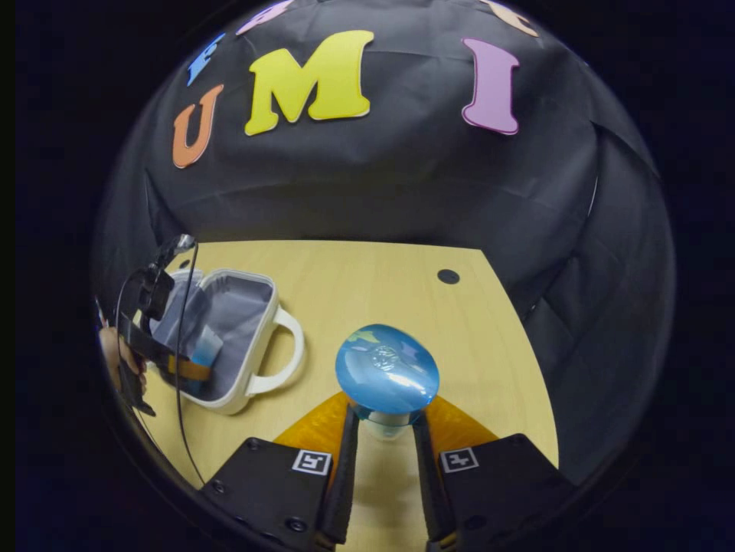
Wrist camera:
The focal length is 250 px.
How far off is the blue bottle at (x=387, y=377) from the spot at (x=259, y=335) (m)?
0.322
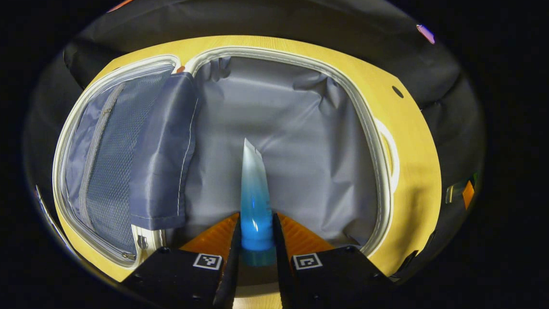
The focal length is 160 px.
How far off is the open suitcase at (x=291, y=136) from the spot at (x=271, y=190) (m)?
0.075
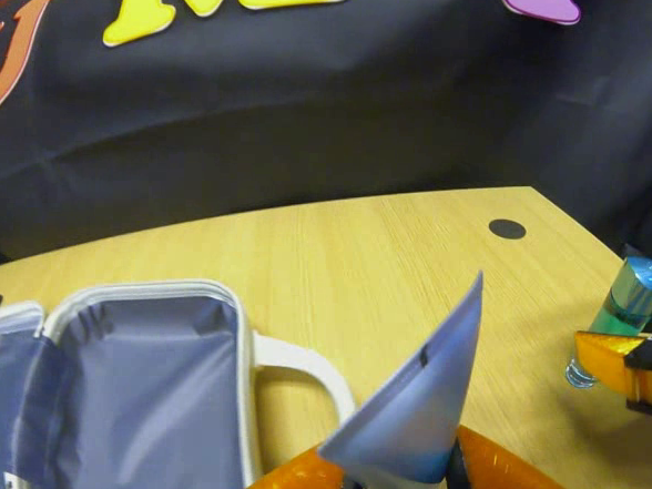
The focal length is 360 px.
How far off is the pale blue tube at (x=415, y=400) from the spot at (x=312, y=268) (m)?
0.332
